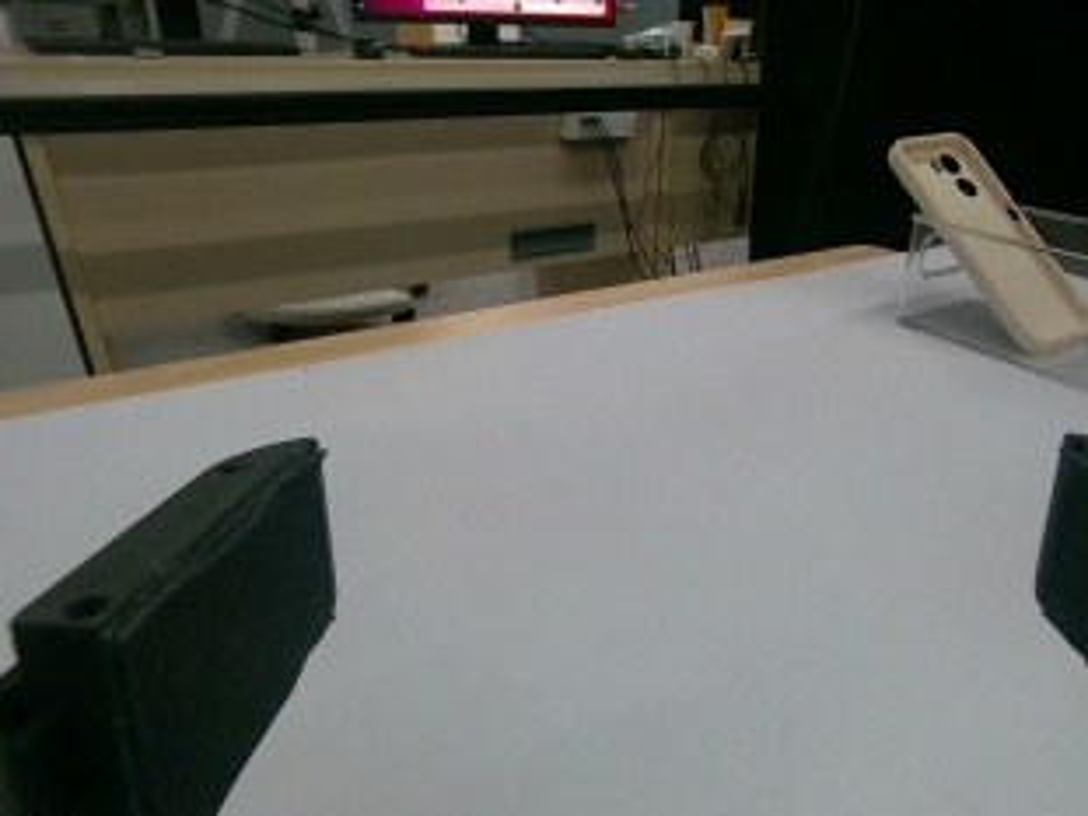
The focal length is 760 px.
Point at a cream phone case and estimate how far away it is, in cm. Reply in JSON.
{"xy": [939, 166], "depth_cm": 52.9}
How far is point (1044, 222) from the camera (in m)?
0.511
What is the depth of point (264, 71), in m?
1.211
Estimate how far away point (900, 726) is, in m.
0.214
